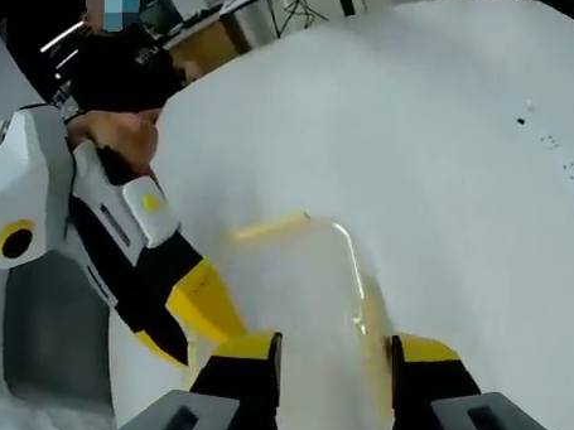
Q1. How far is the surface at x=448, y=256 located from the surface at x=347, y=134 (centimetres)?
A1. 17.3 cm

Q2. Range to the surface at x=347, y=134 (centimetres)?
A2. 28.3 cm

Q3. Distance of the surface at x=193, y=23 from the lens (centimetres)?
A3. 149.1 cm

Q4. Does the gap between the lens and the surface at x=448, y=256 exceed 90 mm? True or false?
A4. true

